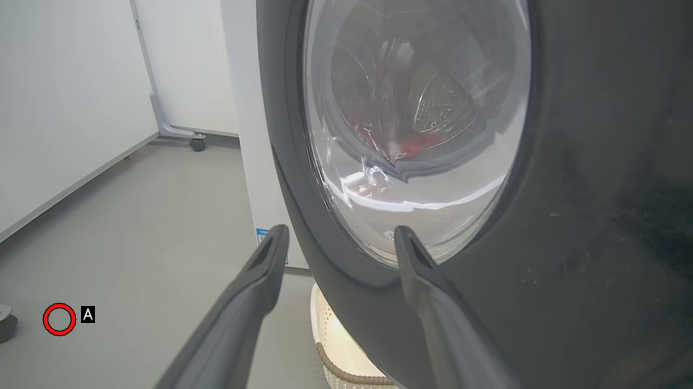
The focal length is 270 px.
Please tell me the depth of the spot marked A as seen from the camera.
382 mm.

